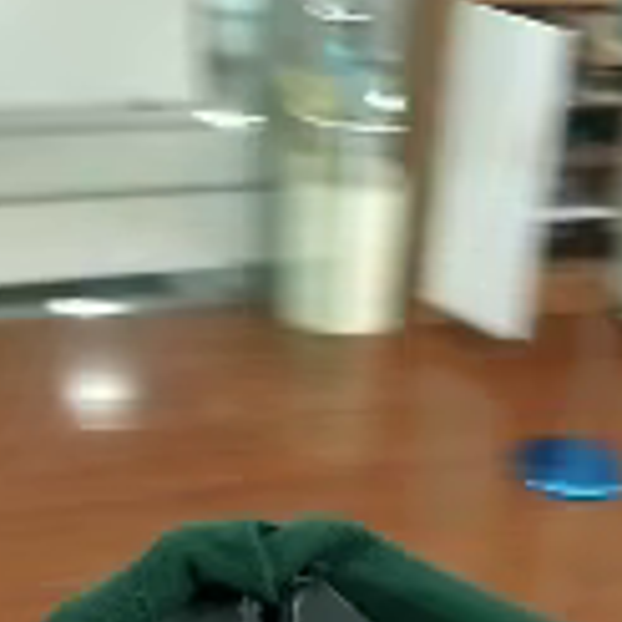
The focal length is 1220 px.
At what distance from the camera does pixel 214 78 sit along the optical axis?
151.9 centimetres

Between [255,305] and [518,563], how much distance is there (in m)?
0.616

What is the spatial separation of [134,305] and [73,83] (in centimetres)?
31.1

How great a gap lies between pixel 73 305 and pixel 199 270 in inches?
6.84

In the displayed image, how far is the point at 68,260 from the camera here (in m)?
1.570

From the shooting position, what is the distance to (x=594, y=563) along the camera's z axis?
3.943 feet

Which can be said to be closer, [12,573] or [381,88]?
[12,573]

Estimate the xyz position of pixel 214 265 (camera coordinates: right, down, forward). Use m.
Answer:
(-0.129, -0.061, 1.638)

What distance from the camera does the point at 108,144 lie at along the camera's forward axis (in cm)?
151.8

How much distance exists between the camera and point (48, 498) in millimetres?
1237

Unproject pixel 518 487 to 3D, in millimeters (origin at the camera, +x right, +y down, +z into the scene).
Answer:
(226, 193, 1319)

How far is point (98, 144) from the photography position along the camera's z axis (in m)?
1.514

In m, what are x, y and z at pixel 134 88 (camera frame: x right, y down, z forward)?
(-0.214, -0.268, 1.492)

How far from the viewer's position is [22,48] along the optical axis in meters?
1.425

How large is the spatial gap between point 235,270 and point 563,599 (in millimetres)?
692

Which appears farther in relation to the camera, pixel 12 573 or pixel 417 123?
pixel 417 123

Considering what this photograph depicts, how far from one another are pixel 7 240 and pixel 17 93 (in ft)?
0.620

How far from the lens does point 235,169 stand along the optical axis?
5.208ft

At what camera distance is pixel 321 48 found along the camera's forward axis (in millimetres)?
1504

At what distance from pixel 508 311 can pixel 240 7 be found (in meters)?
0.514

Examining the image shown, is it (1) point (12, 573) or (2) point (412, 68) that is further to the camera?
(2) point (412, 68)
